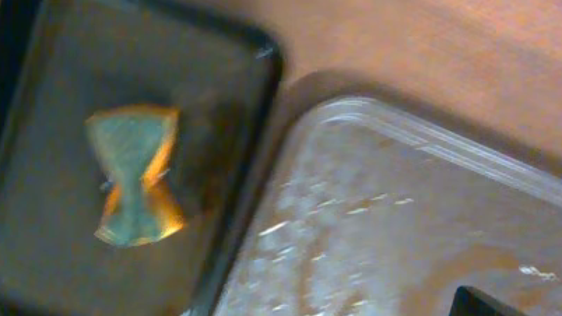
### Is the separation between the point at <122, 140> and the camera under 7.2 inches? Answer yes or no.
no

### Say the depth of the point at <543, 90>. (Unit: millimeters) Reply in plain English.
Relative to the camera, the point at <543, 90> sits at a depth of 354 millimeters.

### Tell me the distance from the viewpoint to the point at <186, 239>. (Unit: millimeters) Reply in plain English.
From where the picture was taken, the point at <186, 239> is about 331 millimeters away.

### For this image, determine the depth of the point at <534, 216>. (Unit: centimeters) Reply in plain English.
The depth of the point at <534, 216> is 36.2 centimeters.

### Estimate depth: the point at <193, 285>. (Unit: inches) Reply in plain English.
From the viewpoint of this photo, the point at <193, 285> is 13.2 inches away.

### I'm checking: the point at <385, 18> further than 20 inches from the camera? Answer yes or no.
no

